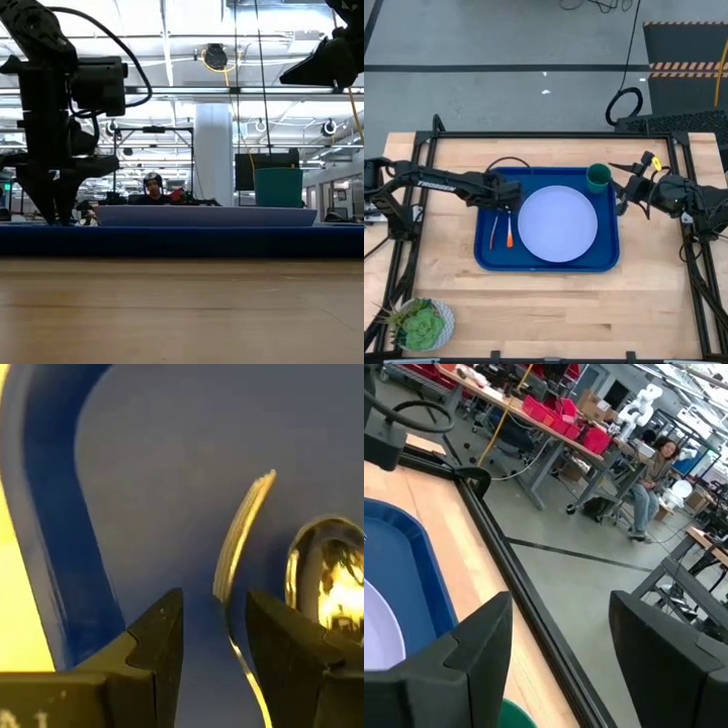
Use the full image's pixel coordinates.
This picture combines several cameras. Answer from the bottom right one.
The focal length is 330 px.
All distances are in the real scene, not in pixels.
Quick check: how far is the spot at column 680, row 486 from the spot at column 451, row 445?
3.43 m.

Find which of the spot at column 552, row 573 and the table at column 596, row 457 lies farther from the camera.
The table at column 596, row 457.

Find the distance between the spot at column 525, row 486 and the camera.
3.58 m.

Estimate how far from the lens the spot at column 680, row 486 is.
4.98 m.

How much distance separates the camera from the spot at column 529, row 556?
2.51 m.

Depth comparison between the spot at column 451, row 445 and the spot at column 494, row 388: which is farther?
The spot at column 451, row 445.

